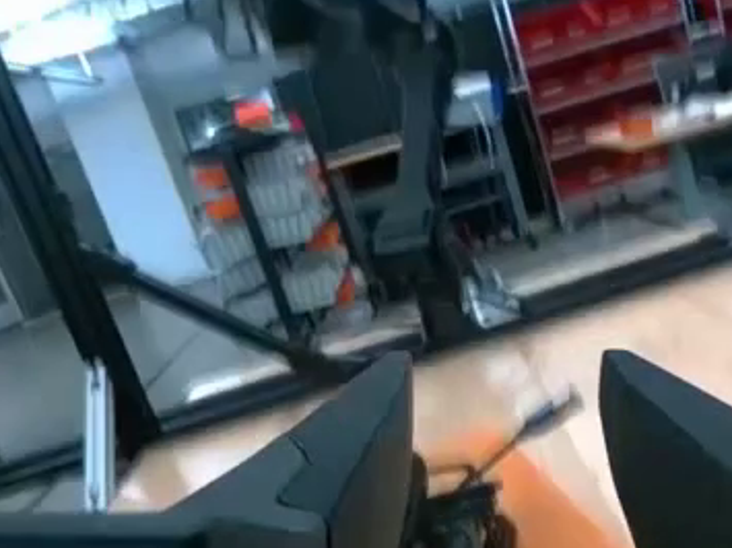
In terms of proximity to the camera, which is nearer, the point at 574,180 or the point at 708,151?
the point at 708,151

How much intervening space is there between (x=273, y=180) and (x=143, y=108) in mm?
2341

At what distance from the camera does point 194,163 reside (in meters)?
2.433

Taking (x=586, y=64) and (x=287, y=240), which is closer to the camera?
(x=287, y=240)

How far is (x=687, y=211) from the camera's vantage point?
8.530 ft

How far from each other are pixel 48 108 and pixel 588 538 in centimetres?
480.9

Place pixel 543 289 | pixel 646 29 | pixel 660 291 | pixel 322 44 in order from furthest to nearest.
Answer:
pixel 646 29 → pixel 543 289 → pixel 660 291 → pixel 322 44

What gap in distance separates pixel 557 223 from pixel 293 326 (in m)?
1.854

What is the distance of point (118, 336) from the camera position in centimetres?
70.6

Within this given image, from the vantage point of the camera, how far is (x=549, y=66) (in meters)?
3.579

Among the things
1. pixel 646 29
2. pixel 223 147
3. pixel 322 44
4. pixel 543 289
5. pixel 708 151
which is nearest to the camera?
pixel 322 44

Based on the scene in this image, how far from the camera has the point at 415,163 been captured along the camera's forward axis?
70.8cm

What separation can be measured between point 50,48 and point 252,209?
8.525ft

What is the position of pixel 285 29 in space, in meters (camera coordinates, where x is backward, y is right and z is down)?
(-0.494, -0.058, -0.180)

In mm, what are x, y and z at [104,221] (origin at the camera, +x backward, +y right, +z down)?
(-4571, -1703, -348)

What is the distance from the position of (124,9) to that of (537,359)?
426.0 centimetres

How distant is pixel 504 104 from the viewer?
3622 mm

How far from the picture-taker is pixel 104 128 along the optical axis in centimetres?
447.7

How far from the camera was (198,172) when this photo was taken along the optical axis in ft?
8.093

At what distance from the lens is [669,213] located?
349.7 cm

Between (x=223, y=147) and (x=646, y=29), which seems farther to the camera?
(x=646, y=29)

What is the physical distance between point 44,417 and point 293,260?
68.11 inches

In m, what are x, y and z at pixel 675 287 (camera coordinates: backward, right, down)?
(-0.657, 0.320, 0.014)
